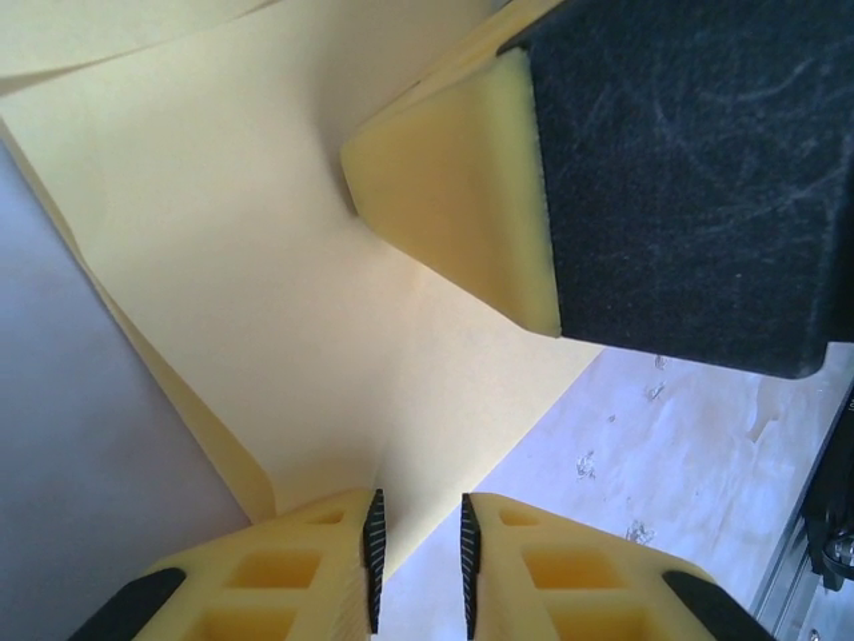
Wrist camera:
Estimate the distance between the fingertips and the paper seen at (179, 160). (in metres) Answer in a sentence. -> From the fingertips, the distance to the paper seen at (179, 160) comes to 0.070 m.
